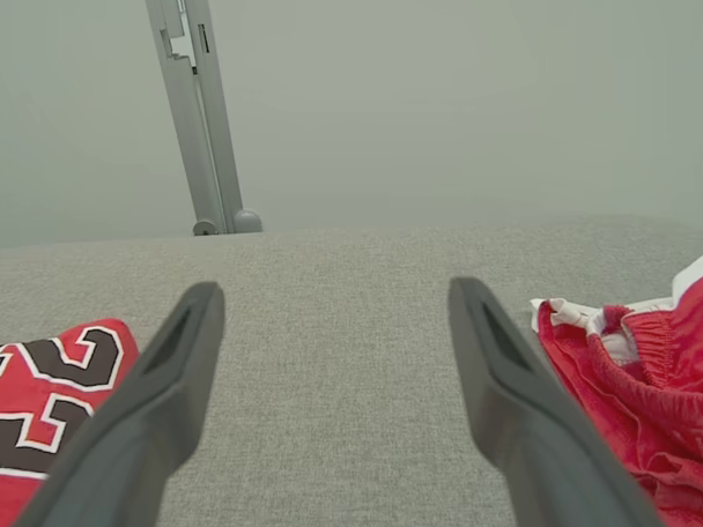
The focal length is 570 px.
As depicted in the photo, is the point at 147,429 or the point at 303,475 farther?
the point at 303,475

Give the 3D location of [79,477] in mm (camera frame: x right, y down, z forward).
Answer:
(-33, 26, 67)

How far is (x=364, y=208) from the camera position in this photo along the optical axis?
82.5 centimetres

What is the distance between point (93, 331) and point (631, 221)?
0.437 m

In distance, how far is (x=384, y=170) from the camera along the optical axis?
795 mm

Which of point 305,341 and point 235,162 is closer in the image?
point 305,341

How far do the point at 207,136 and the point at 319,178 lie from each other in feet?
0.540

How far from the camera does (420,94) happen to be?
74.1 cm

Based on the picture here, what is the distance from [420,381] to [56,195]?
0.688 meters

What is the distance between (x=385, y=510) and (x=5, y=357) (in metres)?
0.195

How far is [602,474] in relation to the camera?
0.233 ft

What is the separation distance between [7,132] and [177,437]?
0.831m

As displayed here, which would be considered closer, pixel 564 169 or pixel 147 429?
pixel 147 429

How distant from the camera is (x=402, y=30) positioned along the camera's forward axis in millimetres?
700

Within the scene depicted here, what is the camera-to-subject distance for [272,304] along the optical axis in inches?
15.34

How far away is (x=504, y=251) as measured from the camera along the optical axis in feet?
1.475

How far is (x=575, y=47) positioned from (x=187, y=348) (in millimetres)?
744

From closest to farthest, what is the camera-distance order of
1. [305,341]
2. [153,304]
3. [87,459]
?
[87,459] → [305,341] → [153,304]

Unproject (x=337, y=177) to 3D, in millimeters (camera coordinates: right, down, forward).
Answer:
(-20, -120, 801)

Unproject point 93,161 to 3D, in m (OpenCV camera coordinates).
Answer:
(-0.361, -0.142, 0.773)

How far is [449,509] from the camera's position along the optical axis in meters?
0.252

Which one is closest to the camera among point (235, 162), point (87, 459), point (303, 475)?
point (87, 459)

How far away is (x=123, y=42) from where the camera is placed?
0.695 metres
